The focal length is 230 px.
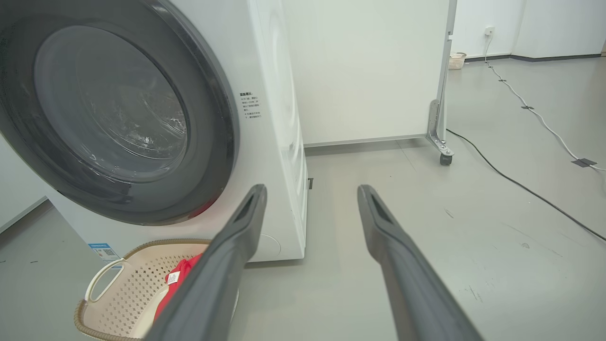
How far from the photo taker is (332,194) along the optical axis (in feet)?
2.918

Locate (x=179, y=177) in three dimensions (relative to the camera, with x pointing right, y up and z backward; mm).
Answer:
(-237, 18, -447)

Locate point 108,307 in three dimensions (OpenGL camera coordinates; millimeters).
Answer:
(-388, -241, -450)

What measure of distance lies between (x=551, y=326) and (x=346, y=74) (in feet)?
2.815

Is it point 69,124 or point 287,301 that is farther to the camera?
point 287,301

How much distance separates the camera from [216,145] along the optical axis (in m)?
0.370

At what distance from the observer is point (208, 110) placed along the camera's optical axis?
0.343m

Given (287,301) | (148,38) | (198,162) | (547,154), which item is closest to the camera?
(148,38)

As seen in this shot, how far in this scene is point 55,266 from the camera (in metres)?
0.767

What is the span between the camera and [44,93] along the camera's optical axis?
1.267 feet

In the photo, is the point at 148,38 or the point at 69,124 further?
the point at 69,124

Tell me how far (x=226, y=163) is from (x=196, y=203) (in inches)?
5.19

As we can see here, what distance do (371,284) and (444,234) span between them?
0.900 ft

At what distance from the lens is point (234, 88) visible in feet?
1.186

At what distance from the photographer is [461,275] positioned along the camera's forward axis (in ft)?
1.796

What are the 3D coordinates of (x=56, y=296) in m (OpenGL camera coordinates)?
(-0.738, -0.329, -0.660)

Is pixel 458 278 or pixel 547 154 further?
pixel 547 154

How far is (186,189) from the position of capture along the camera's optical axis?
0.454m

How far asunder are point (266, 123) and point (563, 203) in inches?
36.30

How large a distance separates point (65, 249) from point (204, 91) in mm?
986

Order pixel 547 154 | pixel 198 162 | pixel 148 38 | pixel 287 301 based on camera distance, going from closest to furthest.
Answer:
pixel 148 38, pixel 198 162, pixel 287 301, pixel 547 154

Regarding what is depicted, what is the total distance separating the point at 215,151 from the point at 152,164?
180 millimetres

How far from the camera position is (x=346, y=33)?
2.499ft
